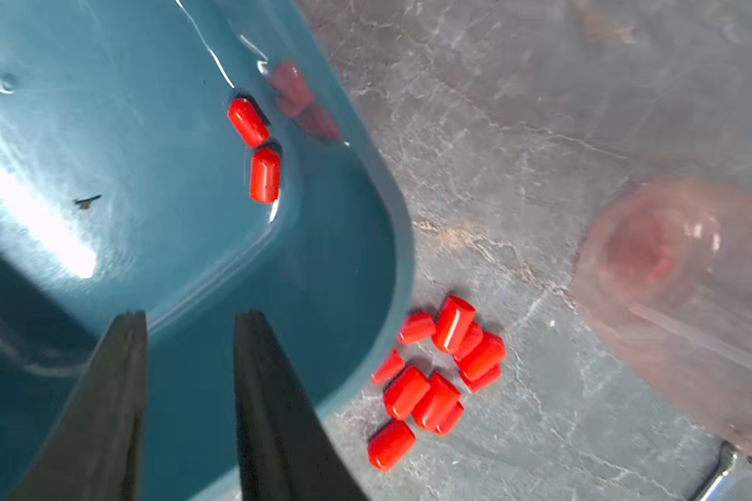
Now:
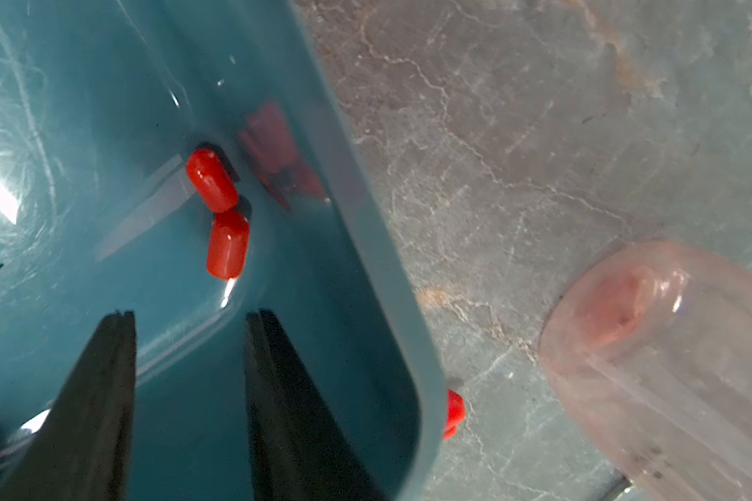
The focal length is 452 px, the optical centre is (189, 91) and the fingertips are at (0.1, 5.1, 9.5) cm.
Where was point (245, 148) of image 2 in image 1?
[271, 97]
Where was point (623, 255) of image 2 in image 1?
[639, 195]
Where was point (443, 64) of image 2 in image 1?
[423, 26]
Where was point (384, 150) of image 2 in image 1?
[386, 100]
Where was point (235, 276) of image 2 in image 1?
[273, 200]
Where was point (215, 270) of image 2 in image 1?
[257, 196]
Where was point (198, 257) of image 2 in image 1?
[243, 185]
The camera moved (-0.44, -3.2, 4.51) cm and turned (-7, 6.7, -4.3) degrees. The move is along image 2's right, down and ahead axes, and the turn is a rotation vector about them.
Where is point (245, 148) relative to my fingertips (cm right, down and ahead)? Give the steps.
In image 1: (271, 97)
Lens distortion: small
Corrected for the turn = (271, 97) rotated by (7, -6.7, 4.3) degrees = (219, 46)
Shift in y = 46 - 148 = -102 px
Pixels from centre = 46 - 91 = -45 px
Depth = (focal length · move down - pixels from centre · move ahead) / shift = (452 · (-3.2) - (-45) · 4.51) / (-102) = (-1446.4 - (-202.95)) / (-102) = -1243.45 / (-102) = 12.2 cm
Right of the camera = (x - centre x) · depth / focal length = (245 - 189) · 12.2 / 452 = 1.5 cm
Down from the camera = (y - centre y) · depth / focal length = (148 - 91) · 12.2 / 452 = 1.5 cm
Offset = (right, down, depth) - fingertips = (1.5, 1.5, 12.2) - (0.1, 5.1, 9.5) = (1.4, -3.6, 2.7) cm
Between the fingers? no
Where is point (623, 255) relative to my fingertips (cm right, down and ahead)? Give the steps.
In image 1: (639, 195)
Lens distortion: small
Corrected for the turn = (639, 195) rotated by (7, -6.7, 4.3) degrees = (530, 158)
Shift in y = 158 - 255 = -97 px
Pixels from centre = 158 - 91 = 67 px
Depth = (focal length · move down - pixels from centre · move ahead) / shift = (452 · (-3.2) - 67 · 4.51) / (-97) = (-1446.4 - 302.17) / (-97) = -1748.57 / (-97) = 18.0 cm
Right of the camera ≈ 17.3 cm
Down from the camera ≈ 6.1 cm
Offset = (right, down, depth) - fingertips = (17.3, 6.1, 18.0) - (0.1, 5.1, 9.5) = (17.2, 1.0, 8.5) cm
Between the fingers? no
